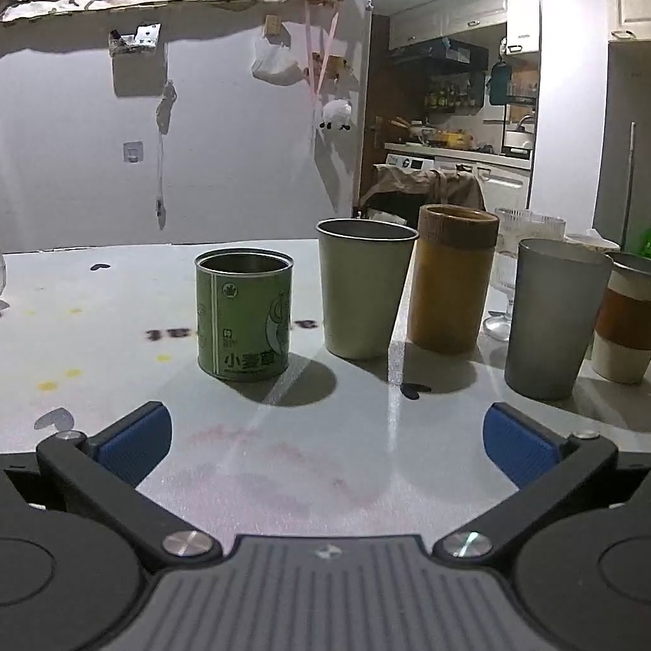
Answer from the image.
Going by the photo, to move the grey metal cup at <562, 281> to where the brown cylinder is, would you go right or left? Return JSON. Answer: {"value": "left"}
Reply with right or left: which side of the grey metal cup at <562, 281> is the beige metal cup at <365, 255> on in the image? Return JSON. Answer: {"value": "left"}
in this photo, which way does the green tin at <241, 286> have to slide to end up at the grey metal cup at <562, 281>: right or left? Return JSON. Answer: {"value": "right"}
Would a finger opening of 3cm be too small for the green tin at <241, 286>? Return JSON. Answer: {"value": true}
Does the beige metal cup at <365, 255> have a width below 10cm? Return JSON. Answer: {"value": true}
